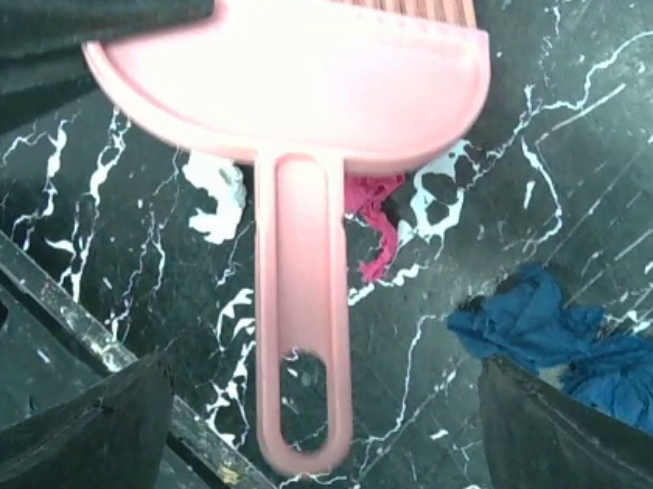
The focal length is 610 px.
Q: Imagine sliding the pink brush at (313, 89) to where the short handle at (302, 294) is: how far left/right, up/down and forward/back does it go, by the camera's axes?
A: Left 0.2 cm, down 5.5 cm and back 1.8 cm
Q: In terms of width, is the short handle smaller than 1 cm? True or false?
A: False
